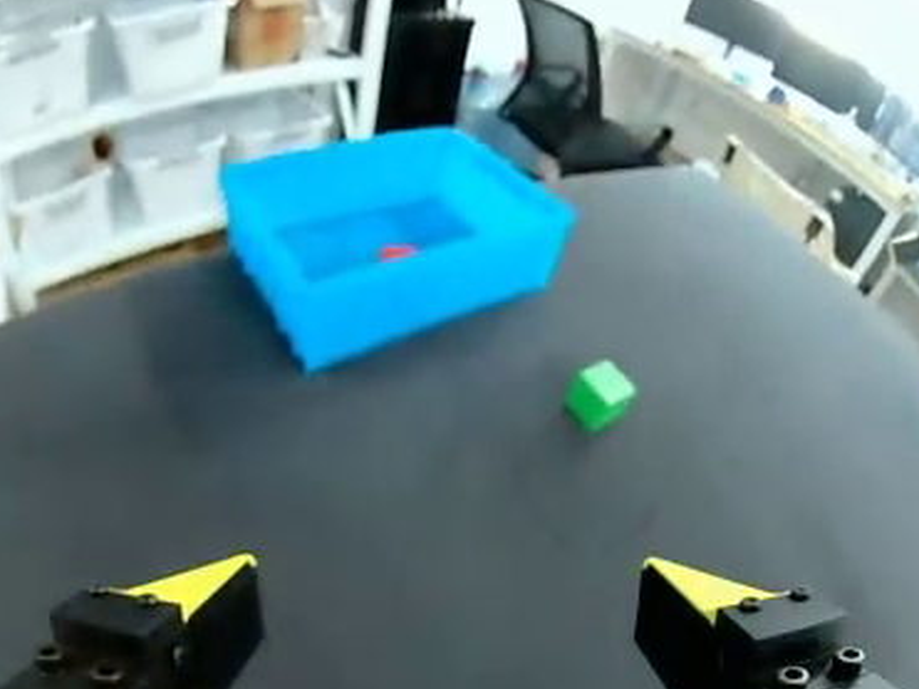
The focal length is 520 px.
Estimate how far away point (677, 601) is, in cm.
7.8
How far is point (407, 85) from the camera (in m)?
1.558
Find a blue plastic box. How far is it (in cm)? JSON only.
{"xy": [372, 239], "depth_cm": 43.2}
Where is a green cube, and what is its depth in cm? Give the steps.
Pixel: (600, 392)
Endpoints: (578, 416), (622, 372)
Size in the image = sqrt((622 - 578)**2 + (416 - 372)**2) = 62 px
Actual size ~ 4.2 cm
Distance from the camera = focal length * actual size / size in the image = 520 * 4.2 / 62 = 35.2 cm
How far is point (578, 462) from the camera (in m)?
0.320
